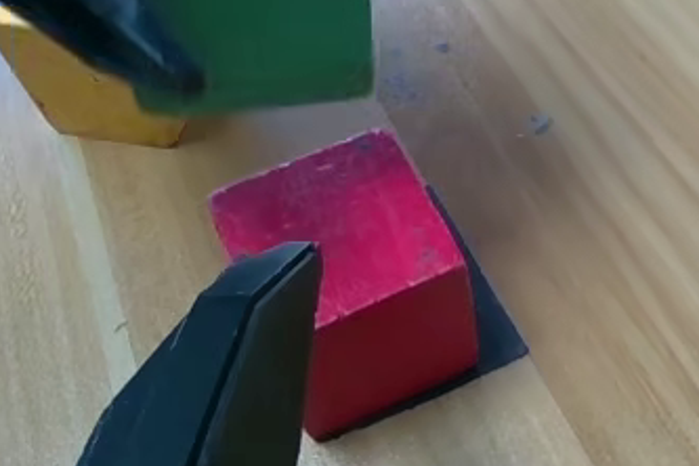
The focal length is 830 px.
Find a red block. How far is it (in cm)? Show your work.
Position in the image: (393, 334)
Endpoints: (301, 158), (409, 397)
Size in the image = √((409 − 301)² + (397 − 158)²) = 262 px
Physical size ≈ 5.4 cm
Depth = focal length × physical size ÷ size in the image = 830 × 5.4 ÷ 262 = 17.1 cm
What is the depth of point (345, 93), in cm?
13.9
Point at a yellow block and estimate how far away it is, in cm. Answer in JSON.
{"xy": [82, 99], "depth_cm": 22.1}
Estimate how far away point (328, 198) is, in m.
0.162
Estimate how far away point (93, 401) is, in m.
0.182
